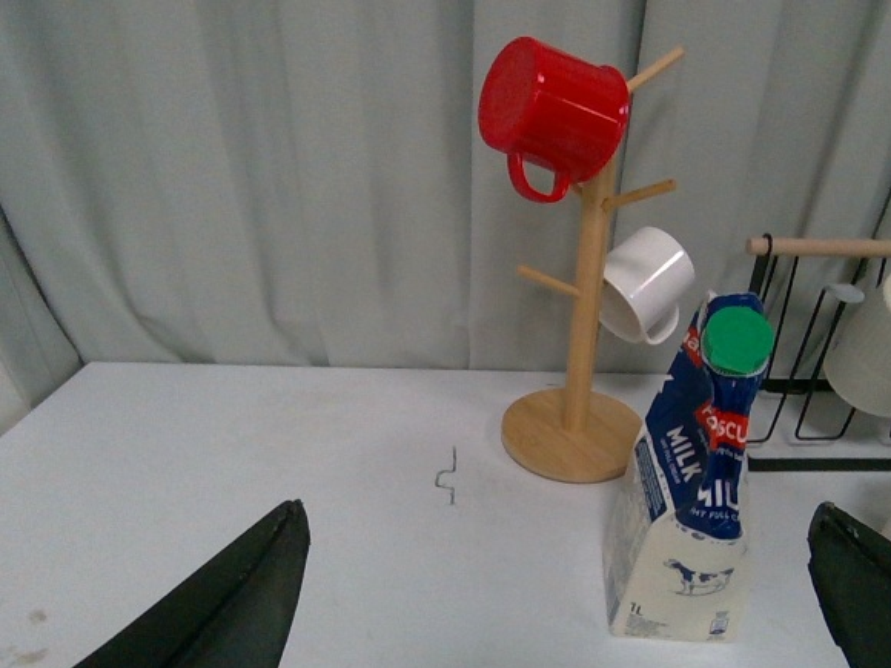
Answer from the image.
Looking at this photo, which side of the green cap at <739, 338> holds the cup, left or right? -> left
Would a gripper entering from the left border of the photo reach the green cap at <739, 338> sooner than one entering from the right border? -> no
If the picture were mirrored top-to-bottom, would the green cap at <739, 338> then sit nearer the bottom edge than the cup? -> no
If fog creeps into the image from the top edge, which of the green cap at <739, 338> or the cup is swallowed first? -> the cup
